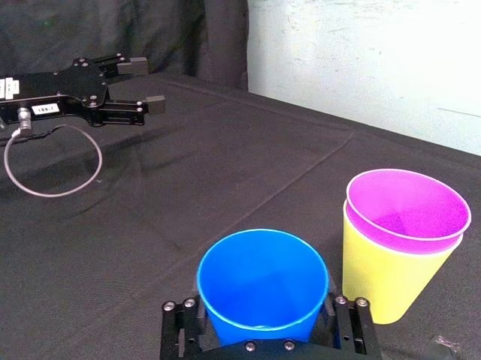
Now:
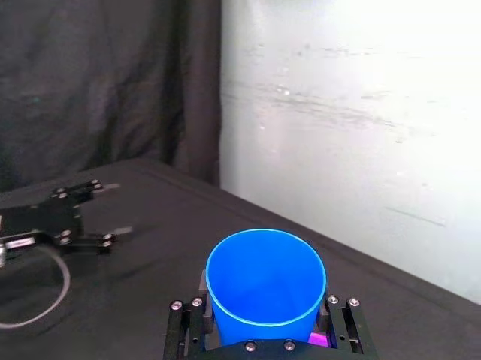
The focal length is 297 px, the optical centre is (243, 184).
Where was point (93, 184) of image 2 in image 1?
[118, 57]
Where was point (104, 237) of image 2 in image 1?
[137, 103]
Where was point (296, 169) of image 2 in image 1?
[332, 77]
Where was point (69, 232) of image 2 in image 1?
[97, 97]
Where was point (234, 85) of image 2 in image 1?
out of view
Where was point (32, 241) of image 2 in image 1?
[57, 108]
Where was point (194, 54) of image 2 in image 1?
out of view
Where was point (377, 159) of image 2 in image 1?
[432, 49]
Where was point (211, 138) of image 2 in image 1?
[237, 46]
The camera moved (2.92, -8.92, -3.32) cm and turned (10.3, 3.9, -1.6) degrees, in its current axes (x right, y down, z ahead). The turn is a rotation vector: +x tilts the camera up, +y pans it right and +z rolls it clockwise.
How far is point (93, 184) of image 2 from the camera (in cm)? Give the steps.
Match in image 1: (118, 57)
Lens distortion: small
With the camera's turn undone = (118, 57) rotated by (-10.3, -3.9, 1.6) degrees = (105, 110)
Shift in y = 110 - 184 = -74 px
Pixels from centre = 110 - 184 = -74 px
Depth = (focal length * move down - pixels from centre * move ahead) / shift = (297 * (-8.92) - (-74) * (-3.32)) / (-74) = (-2649.24 - 245.68) / (-74) = -2894.92 / (-74) = 39.1 cm
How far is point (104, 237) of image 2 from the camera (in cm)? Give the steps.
Match in image 1: (137, 103)
Lens distortion: small
With the camera's turn undone = (137, 103) rotated by (-10.3, -3.9, 1.6) degrees = (119, 154)
Shift in y = 154 - 237 = -83 px
Pixels from centre = 154 - 184 = -30 px
Depth = (focal length * move down - pixels from centre * move ahead) / shift = (297 * (-8.92) - (-30) * (-3.32)) / (-83) = (-2649.24 - 99.6) / (-83) = -2748.84 / (-83) = 33.1 cm
